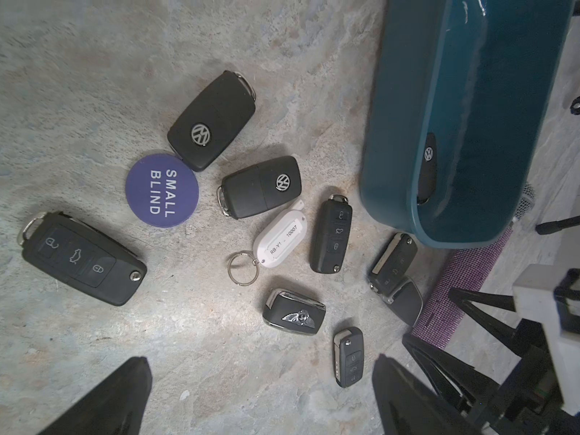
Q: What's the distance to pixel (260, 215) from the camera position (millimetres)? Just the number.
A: 202
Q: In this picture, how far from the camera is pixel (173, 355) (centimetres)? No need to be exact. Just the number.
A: 18
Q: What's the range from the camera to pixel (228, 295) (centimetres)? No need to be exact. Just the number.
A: 20
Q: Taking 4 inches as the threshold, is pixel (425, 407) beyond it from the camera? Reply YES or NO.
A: NO.
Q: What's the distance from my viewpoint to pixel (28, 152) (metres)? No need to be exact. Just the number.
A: 0.12
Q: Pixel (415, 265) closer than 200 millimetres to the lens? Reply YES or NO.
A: NO.
